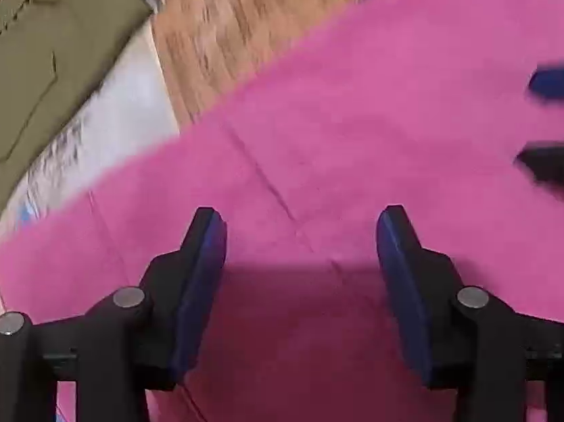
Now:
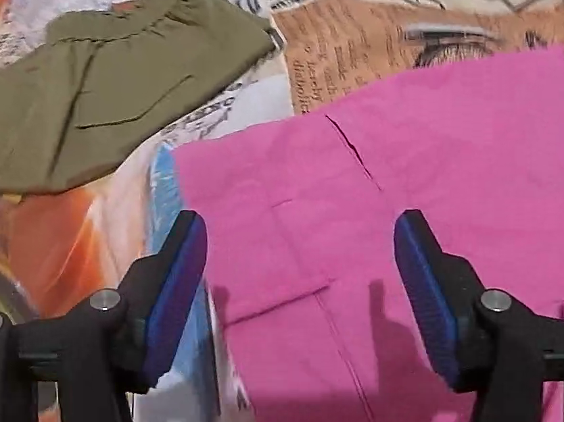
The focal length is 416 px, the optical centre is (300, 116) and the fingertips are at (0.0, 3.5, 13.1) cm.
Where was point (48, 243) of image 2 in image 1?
out of view
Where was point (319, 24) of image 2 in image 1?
out of view
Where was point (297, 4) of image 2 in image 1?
out of view
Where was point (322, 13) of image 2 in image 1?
out of view
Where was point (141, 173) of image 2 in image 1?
[12, 236]
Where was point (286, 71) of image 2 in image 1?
[157, 55]
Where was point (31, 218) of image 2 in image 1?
out of view
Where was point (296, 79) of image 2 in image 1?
[173, 64]
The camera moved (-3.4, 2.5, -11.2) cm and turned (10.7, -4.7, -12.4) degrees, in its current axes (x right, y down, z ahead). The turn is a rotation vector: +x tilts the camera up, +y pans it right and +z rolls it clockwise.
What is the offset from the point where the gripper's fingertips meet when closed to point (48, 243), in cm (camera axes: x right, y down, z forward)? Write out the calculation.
Match in image 1: out of view, so can't triangulate
Depth by eye ≈ 25.6 cm
Right of the camera ≈ -18.7 cm
Down from the camera ≈ 9.4 cm
Offset = (right, down, depth) - fingertips = (-18.7, 9.4, 25.6) - (0.0, 3.5, 13.1) = (-18.7, 5.9, 12.5) cm
Would closing now pinch that exact spot? no
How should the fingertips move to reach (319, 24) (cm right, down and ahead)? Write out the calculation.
Match in image 1: out of view, so can't triangulate
Depth by eye ≈ 32.9 cm
Right of the camera = (x - centre x) × depth / focal length = (319 - 300) × 32.9 / 416 = 1.5 cm
Down from the camera = (y - centre y) × depth / focal length = (24 - 116) × 32.9 / 416 = -7.3 cm
Offset = (right, down, depth) - fingertips = (1.5, -7.3, 32.9) - (0.0, 3.5, 13.1) = (1.5, -10.8, 19.8) cm
Would closing now pinch that exact spot? no
